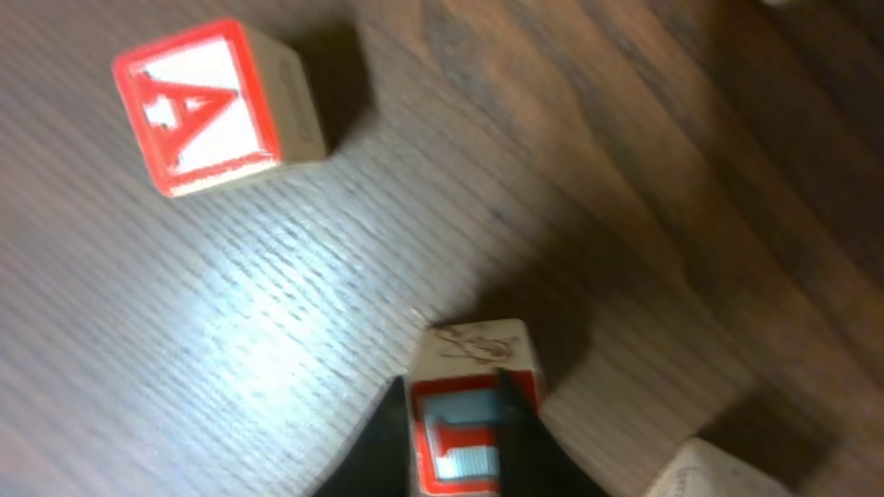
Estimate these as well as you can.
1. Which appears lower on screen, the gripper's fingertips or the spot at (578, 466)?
the spot at (578, 466)
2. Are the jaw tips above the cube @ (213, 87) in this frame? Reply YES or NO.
NO
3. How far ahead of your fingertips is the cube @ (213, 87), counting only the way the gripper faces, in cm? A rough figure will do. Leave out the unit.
2
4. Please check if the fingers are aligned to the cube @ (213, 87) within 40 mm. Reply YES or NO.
NO
